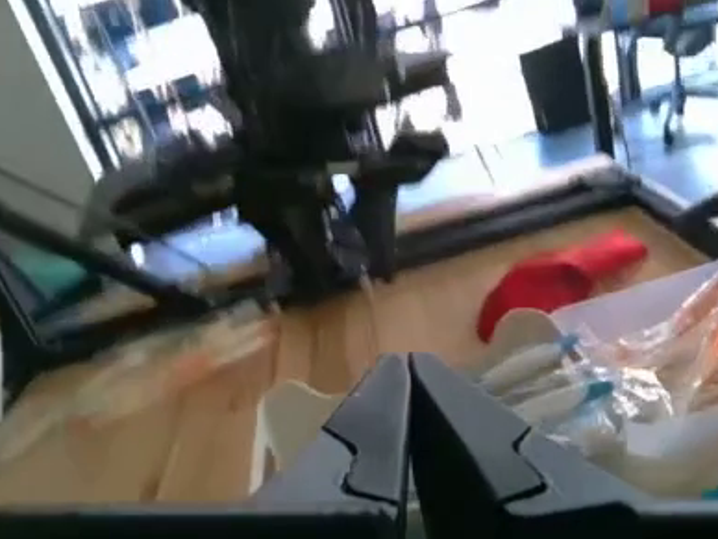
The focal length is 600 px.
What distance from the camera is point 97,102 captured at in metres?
3.439

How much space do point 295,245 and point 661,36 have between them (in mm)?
3077

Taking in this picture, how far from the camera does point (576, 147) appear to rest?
3149mm

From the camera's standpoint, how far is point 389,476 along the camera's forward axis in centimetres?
6.2

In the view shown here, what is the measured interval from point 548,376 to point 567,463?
282mm

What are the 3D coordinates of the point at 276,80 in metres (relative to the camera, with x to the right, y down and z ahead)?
(-0.053, -0.120, 0.380)

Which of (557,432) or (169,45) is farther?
(169,45)

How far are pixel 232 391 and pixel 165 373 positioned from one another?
103 mm

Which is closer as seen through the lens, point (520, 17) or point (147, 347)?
point (147, 347)

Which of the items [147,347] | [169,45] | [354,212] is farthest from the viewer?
[169,45]

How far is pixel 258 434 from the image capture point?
0.363m

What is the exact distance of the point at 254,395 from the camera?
54.7 cm

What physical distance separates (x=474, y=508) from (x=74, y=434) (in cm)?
59.7

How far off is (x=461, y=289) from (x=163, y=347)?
0.336 metres

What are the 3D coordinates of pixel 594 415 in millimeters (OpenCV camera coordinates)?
(111, 69, 280)

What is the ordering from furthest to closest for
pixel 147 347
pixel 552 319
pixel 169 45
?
pixel 169 45
pixel 147 347
pixel 552 319

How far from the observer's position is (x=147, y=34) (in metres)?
3.357

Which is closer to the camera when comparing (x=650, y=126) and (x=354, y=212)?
(x=354, y=212)

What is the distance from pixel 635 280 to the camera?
53.5 cm

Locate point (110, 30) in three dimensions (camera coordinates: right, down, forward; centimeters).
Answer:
(-139.7, -133.8, 331.9)

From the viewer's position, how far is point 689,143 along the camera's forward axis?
2.912 meters

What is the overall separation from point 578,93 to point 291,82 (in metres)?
3.207

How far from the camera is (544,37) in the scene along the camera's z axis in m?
3.290
